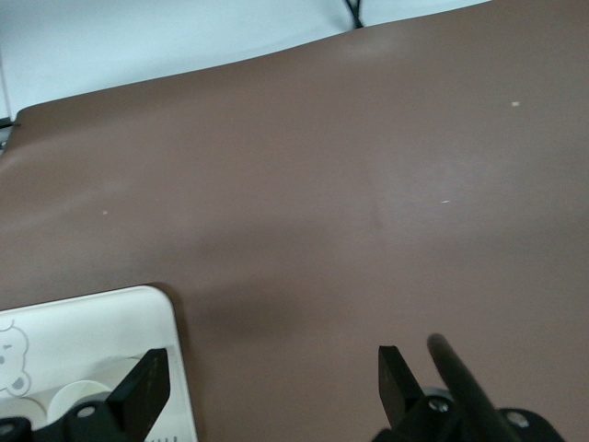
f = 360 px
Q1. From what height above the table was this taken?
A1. 39.2 cm

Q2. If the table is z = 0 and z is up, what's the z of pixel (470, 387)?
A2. 27.9 cm

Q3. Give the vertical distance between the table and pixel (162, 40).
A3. 0.0 cm

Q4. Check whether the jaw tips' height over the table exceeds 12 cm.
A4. Yes

